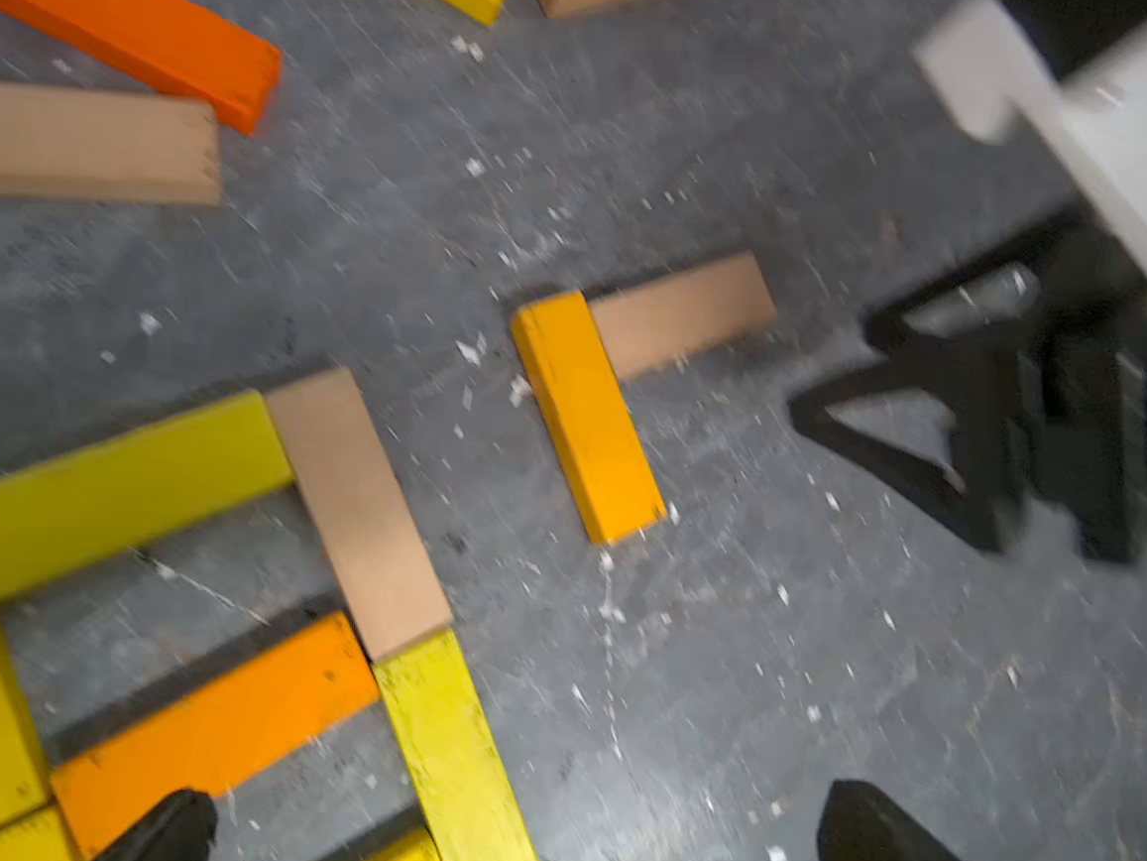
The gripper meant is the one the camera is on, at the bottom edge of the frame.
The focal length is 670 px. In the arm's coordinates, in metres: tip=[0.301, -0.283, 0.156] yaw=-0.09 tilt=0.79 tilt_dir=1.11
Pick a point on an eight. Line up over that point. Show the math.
Eight: pixel (222, 715)
Spot straight below the gripper: (380, 729)
Offset right in the picture ≈ -0.048 m
Offset up in the picture ≈ 0.007 m
Picture right, in the arm's axes = (cos(yaw), sin(yaw)) = (cos(-0.09), sin(-0.09)) = (0.996, -0.090)
Picture up, in the arm's axes = (-sin(yaw), cos(yaw)) = (0.090, 0.996)
Move = offset right * picture right + offset up * picture up = -0.048 * (0.996, -0.090) + 0.007 * (0.090, 0.996) = (-0.047, 0.011) m
Target = tip + move = (0.301, -0.283) + (-0.047, 0.011) = (0.254, -0.272) m
Length of the move = sqrt((-0.047)^2 + 0.011^2) = 0.048 m
Lined up to begin with (within 0.02 m)? 0.048 >= 0.02, so no
